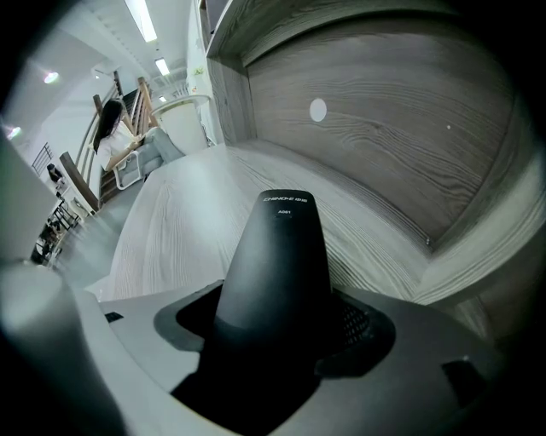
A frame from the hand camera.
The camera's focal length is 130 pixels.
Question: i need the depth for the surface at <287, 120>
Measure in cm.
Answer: 29.5

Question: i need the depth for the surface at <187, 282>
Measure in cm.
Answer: 11.6

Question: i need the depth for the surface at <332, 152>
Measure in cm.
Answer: 23.3

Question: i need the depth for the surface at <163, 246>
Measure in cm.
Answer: 14.2

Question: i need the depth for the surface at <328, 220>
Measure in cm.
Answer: 15.4

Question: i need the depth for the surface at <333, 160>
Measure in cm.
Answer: 23.8

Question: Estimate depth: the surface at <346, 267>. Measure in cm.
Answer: 11.0

